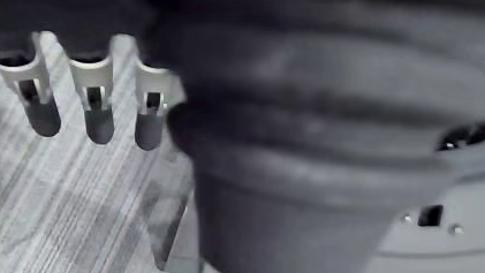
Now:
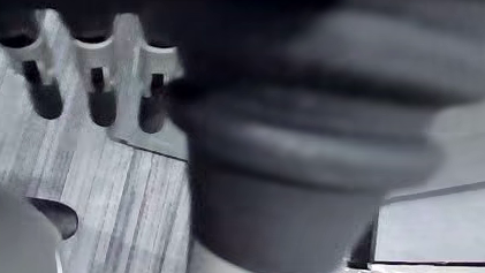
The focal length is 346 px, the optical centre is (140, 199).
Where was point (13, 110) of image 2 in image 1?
[72, 229]
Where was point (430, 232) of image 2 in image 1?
out of view
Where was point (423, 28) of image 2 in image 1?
on the gripper
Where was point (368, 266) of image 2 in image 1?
out of view
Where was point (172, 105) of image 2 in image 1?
on the gripper
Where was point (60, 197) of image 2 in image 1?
out of view
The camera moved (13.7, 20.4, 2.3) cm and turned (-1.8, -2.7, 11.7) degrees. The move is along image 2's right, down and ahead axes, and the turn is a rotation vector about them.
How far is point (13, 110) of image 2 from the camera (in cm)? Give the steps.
Same point in image 1: (72, 229)
Lens distortion: small
Without the rotation = (72, 229) rotated by (1.8, 2.7, -11.7) degrees = (95, 229)
Shift in y = 229 − 110 = 119 px
Pixels from centre = 229 − 199 = 30 px
Depth = (focal length × move down − pixels from centre × move ahead) / shift = (346 × 20.4 − 30 × 2.3) / 119 = (7058.4 − 69) / 119 = 6989.4 / 119 = 58.7 cm
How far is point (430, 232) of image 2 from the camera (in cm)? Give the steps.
Same point in image 1: out of view, so can't triangulate
Depth by eye ≈ 58.2 cm
